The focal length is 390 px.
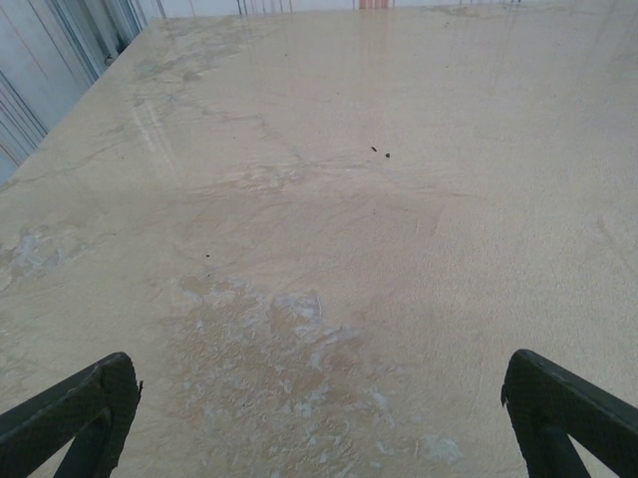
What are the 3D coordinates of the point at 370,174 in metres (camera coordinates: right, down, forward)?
(0.034, -0.038, 0.236)

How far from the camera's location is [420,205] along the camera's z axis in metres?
0.22

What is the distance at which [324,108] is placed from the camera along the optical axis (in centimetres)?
28.8

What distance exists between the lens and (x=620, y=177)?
21.7 centimetres

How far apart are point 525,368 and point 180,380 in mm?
135

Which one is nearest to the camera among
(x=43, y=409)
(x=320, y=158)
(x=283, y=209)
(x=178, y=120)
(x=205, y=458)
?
(x=43, y=409)

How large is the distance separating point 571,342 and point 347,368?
0.309ft

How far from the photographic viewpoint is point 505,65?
305mm

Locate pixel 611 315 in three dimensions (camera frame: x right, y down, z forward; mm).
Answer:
(128, 34, 166)

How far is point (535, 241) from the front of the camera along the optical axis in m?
0.19

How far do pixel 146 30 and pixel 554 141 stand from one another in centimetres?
41.0

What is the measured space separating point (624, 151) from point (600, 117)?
3.6 centimetres

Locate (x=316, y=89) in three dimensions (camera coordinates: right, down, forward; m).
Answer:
(0.001, -0.116, 0.306)

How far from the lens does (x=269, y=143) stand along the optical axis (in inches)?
10.46

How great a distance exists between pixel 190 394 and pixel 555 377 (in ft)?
0.45

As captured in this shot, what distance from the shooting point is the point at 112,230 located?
227 millimetres

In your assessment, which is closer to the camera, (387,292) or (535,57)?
(387,292)

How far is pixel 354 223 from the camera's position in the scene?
213mm

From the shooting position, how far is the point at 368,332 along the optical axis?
17.1 centimetres

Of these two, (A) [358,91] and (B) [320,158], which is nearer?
(B) [320,158]

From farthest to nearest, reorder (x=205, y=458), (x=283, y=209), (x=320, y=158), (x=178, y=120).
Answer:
1. (x=178, y=120)
2. (x=320, y=158)
3. (x=283, y=209)
4. (x=205, y=458)

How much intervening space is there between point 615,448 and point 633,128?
0.26 meters

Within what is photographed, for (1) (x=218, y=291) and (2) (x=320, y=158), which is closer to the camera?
(1) (x=218, y=291)
